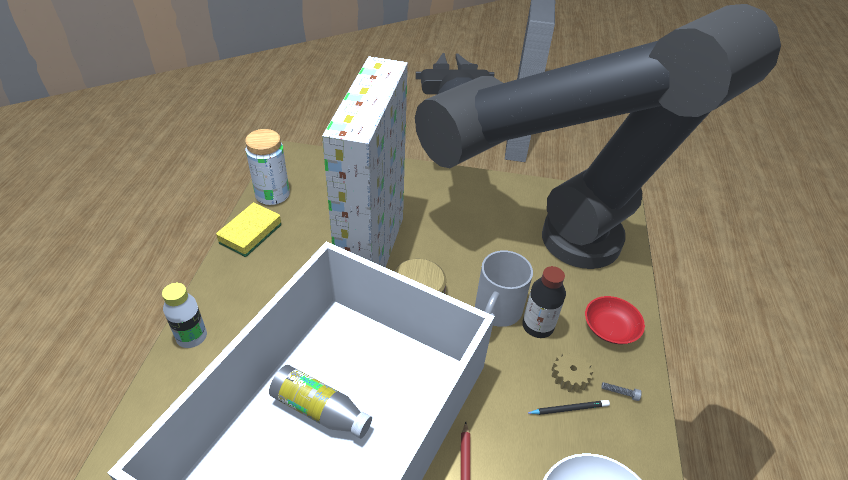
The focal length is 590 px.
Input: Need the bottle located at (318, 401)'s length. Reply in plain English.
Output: Roughly 0.137m at its longest.
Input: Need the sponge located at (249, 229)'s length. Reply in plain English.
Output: Roughly 0.096m at its longest.
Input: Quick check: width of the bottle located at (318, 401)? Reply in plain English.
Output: Something like 0.045m.
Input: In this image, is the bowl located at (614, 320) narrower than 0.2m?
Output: Yes.
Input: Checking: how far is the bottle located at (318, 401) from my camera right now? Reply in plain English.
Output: That's 0.741m.
